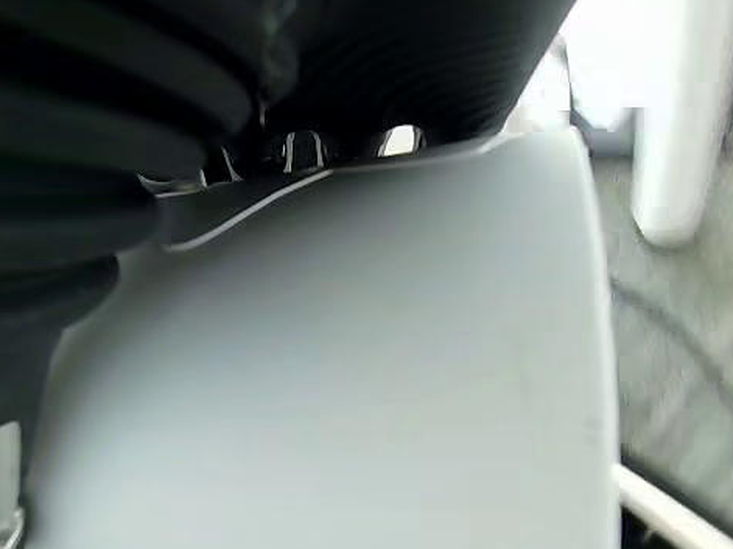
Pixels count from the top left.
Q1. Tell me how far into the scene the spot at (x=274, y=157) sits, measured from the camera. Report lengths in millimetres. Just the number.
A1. 103

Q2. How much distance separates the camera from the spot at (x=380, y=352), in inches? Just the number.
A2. 3.0

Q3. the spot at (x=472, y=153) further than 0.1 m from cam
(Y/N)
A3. N

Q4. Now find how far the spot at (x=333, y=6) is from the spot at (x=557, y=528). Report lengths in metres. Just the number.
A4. 0.072

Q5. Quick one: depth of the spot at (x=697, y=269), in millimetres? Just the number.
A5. 593

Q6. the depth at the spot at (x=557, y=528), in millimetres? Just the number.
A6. 67

